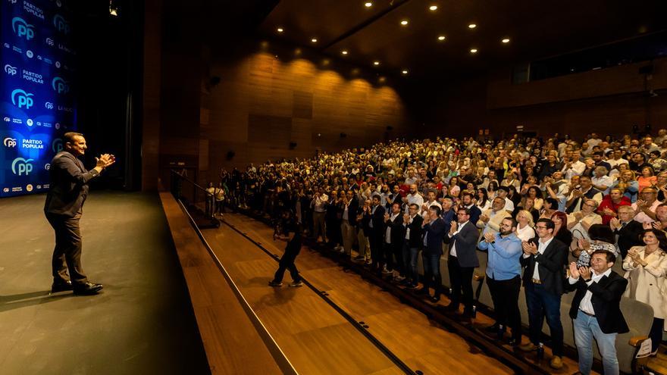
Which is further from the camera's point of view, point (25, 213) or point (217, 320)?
point (25, 213)

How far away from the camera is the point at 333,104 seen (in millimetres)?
17766

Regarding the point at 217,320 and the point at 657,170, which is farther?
the point at 657,170

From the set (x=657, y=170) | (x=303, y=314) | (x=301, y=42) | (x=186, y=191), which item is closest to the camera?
(x=303, y=314)

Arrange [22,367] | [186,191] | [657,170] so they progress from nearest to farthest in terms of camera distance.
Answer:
[22,367] < [657,170] < [186,191]

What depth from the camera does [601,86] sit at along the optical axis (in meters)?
12.3

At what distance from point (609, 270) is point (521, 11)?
10335 mm

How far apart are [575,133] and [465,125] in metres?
5.09

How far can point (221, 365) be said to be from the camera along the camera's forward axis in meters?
2.48

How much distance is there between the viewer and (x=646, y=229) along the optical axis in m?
3.36

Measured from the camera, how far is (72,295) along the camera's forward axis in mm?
2574

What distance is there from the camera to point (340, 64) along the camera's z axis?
17.8m

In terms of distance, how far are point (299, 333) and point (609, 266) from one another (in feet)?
10.8

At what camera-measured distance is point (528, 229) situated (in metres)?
3.81

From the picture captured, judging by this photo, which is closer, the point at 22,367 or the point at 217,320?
the point at 22,367

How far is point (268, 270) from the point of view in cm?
633

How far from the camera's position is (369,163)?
11852mm

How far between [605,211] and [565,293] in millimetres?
1375

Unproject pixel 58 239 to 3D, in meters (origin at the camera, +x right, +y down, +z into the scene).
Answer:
(-2.07, 0.39, 2.56)

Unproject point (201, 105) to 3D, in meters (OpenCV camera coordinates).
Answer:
(-5.01, -3.10, 12.90)

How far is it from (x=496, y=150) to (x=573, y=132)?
6.37m

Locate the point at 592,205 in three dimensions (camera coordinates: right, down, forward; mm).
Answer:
(3147, 221, 4137)

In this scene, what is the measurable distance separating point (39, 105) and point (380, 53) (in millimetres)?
12967
